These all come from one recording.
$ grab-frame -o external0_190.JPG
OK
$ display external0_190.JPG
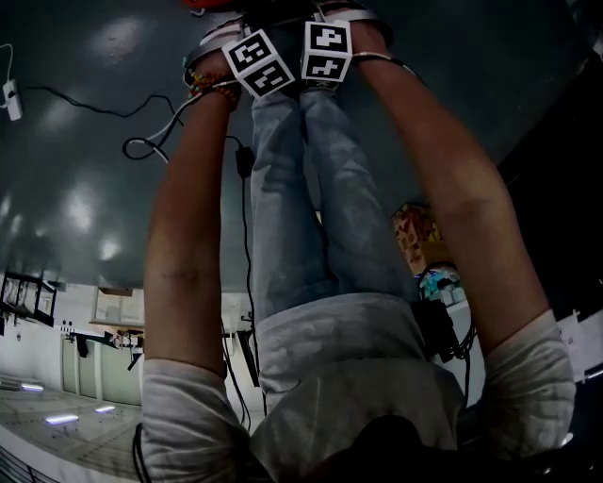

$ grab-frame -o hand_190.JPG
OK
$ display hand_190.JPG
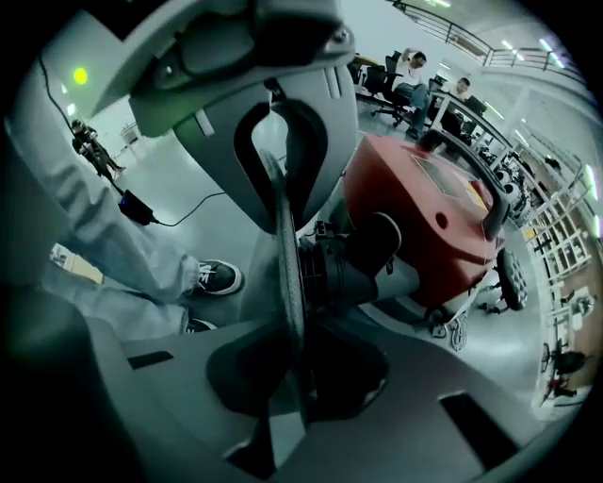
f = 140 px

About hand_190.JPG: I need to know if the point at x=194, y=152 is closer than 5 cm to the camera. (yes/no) no
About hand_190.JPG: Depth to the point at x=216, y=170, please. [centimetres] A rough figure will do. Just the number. 8
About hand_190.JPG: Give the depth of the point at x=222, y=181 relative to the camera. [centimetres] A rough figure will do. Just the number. 8
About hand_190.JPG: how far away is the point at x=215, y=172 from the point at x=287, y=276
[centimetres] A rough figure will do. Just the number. 8
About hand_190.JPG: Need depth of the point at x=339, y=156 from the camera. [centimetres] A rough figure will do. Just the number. 8
